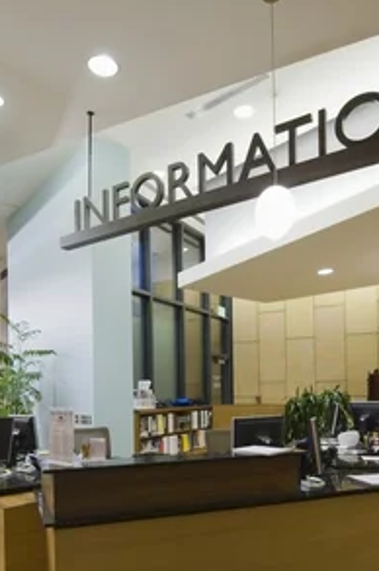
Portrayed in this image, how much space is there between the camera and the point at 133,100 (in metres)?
3.89

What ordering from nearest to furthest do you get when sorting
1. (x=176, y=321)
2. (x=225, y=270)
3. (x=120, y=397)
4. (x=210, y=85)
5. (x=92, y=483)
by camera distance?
(x=92, y=483), (x=210, y=85), (x=120, y=397), (x=225, y=270), (x=176, y=321)

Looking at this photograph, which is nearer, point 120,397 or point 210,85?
point 210,85

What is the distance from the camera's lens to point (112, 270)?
618 centimetres

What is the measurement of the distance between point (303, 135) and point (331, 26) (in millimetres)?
3276

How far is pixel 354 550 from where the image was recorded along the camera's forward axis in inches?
133

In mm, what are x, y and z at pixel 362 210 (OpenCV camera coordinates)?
(1712, -689, 5728)

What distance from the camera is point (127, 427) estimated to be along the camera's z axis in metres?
6.06

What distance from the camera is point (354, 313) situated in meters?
10.6

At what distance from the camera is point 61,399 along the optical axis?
21.1 ft

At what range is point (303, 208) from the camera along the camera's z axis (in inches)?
282

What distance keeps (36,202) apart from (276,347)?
572 cm

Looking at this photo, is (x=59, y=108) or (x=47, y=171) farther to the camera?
(x=47, y=171)

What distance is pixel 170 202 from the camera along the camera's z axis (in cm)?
405

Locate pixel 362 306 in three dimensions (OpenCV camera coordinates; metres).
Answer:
(3.27, 0.46, 10.56)

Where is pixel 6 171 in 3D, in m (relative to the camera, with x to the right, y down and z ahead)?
(-2.09, -1.24, 6.64)

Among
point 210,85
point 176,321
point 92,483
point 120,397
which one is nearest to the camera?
point 92,483

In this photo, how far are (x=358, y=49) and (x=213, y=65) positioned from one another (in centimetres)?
202

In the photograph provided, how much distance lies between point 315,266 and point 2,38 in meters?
5.37

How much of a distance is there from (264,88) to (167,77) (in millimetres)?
2258

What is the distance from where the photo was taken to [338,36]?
3.38 metres

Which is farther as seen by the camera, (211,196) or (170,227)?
(170,227)

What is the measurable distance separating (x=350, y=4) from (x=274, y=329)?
8446 mm
